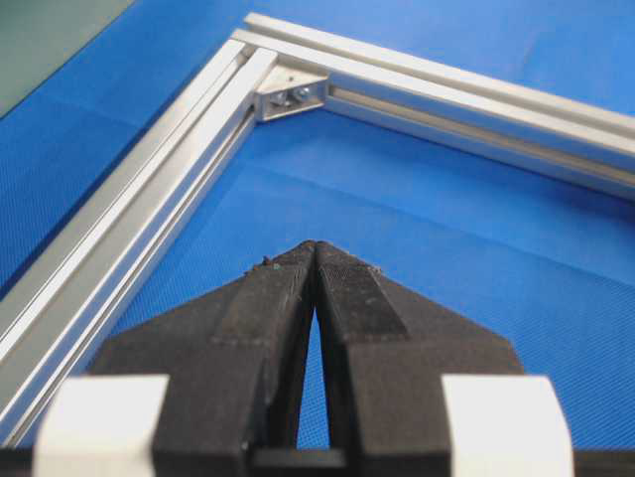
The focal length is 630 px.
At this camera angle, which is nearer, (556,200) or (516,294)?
(516,294)

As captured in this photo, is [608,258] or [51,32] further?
[51,32]

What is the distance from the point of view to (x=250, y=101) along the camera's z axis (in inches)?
12.51

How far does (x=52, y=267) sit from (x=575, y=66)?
325 millimetres

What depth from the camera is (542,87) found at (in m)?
0.37

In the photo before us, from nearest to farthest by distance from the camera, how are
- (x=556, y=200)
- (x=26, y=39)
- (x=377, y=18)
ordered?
(x=556, y=200) → (x=26, y=39) → (x=377, y=18)

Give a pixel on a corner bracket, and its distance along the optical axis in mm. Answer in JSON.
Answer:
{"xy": [290, 94], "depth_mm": 328}

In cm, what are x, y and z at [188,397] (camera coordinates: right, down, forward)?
(-1.2, 1.7, 6.6)

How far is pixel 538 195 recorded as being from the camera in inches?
12.39

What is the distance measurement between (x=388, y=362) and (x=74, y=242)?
0.657 ft

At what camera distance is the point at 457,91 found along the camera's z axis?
1.045 feet

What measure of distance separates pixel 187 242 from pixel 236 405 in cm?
22.1

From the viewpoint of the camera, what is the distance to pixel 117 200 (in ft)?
0.86

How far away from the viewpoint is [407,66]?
0.33 meters

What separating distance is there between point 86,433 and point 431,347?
0.126ft

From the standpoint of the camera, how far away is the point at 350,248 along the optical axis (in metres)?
0.28

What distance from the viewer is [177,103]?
0.31 meters

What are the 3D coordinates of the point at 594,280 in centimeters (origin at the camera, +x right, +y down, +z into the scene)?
(12.9, 2.1, 28.1)
